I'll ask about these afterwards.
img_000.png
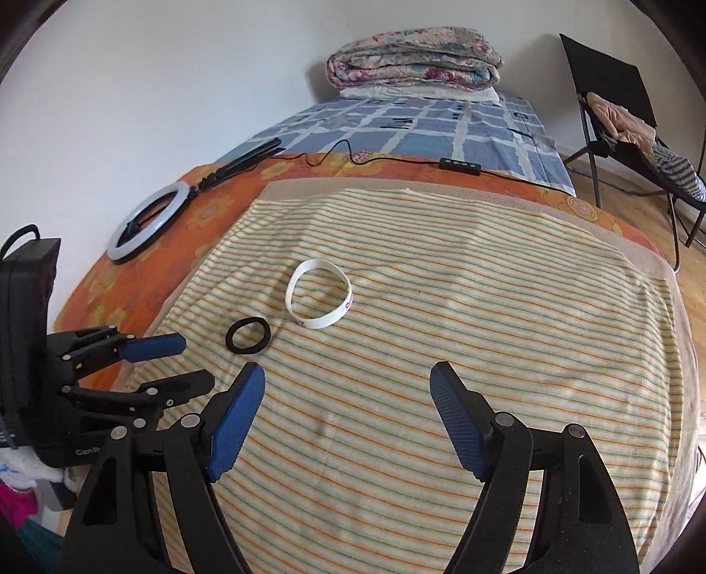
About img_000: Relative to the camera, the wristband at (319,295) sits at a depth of 23.5 centimeters.
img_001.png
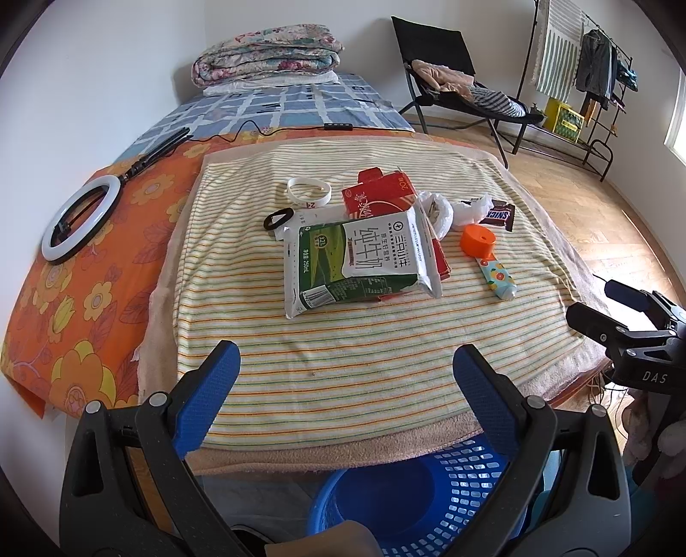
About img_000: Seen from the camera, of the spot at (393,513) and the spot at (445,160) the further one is the spot at (445,160).
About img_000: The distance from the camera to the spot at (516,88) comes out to 89.7 centimeters.
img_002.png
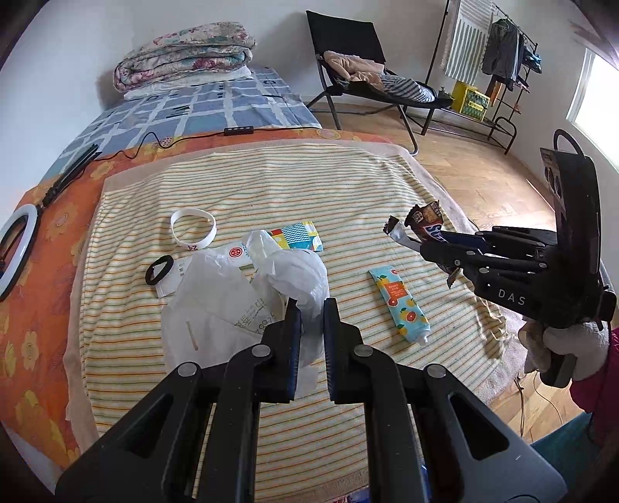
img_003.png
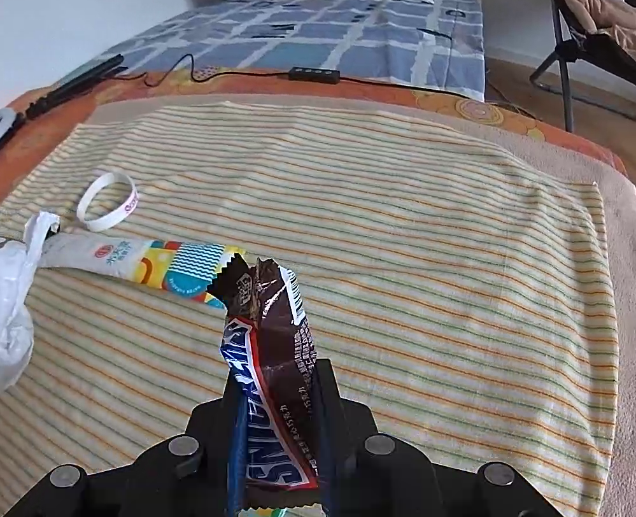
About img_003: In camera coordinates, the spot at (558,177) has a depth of 30.3 centimeters.
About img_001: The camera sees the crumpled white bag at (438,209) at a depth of 27.0 centimeters.
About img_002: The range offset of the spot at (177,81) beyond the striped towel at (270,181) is 47.2 centimeters.
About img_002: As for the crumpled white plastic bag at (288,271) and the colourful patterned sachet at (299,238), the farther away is the colourful patterned sachet.
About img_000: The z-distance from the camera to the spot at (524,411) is 14.4 centimeters.
